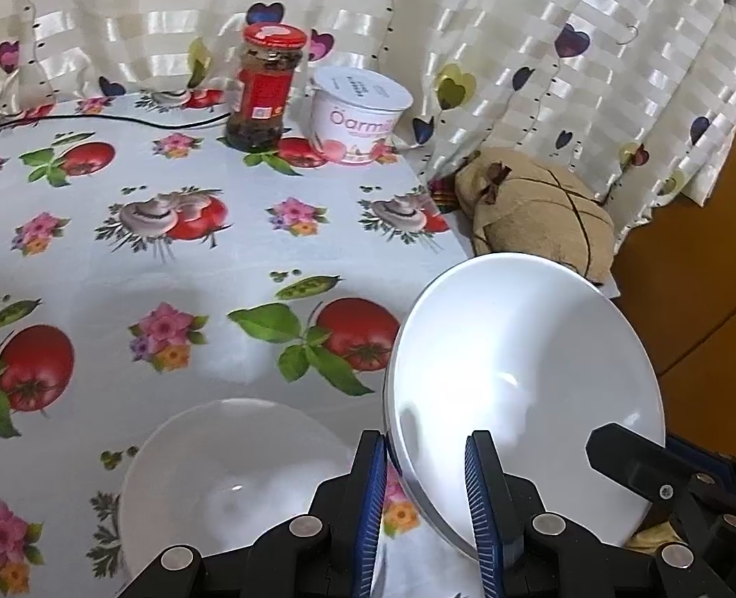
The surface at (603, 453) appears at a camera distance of 13 cm.
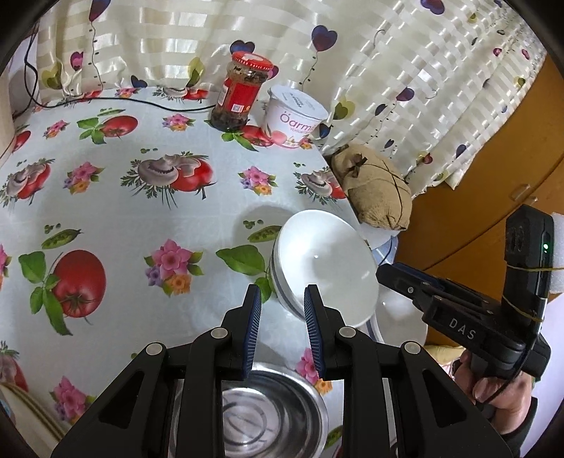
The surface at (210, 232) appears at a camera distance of 22 cm.
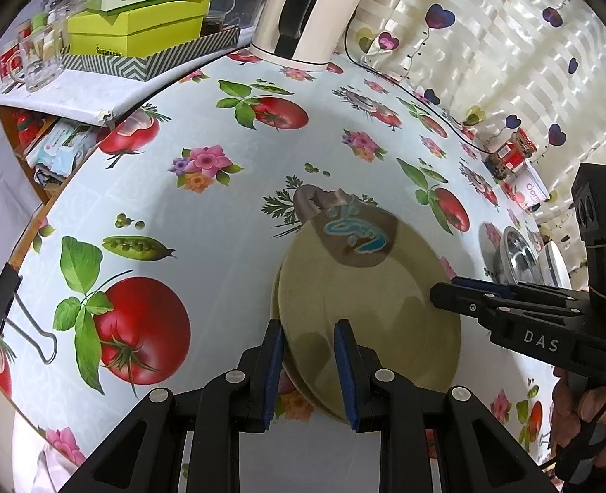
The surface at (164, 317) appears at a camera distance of 13 cm.
